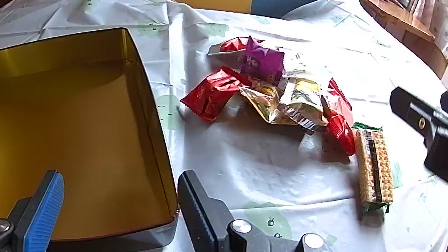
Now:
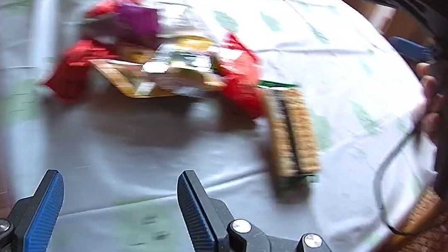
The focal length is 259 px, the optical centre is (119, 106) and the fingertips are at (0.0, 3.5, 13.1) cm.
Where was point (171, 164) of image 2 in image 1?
[288, 181]
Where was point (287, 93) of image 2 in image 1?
[374, 135]
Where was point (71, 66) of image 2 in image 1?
[217, 89]
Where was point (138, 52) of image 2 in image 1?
[267, 86]
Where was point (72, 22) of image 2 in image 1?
[202, 52]
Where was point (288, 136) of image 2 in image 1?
[374, 170]
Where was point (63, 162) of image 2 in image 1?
[202, 167]
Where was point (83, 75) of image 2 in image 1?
[226, 98]
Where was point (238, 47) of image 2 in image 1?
[336, 93]
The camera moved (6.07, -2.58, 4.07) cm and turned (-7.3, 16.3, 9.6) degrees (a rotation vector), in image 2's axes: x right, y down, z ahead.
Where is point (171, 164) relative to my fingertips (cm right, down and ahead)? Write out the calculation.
Match in image 1: (288, 181)
Lens distortion: too large to triangulate
Depth ≈ 19.9 cm
Right of the camera ≈ 4.1 cm
Down from the camera ≈ 4.6 cm
From the fingertips = (right, down, depth) − fingertips = (4.1, 4.6, 19.9) − (0.0, 3.5, 13.1) = (4.1, 1.1, 6.8) cm
Would the fingertips close on that exact spot? no
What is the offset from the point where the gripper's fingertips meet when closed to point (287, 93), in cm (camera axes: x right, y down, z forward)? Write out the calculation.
Match in image 1: (374, 135)
Lens distortion: too large to triangulate
Depth ≈ 21.1 cm
Right of the camera ≈ 16.1 cm
Down from the camera ≈ -1.3 cm
From the fingertips = (right, down, depth) − fingertips = (16.1, -1.3, 21.1) − (0.0, 3.5, 13.1) = (16.1, -4.8, 8.0) cm
Would the fingertips close on that exact spot? no
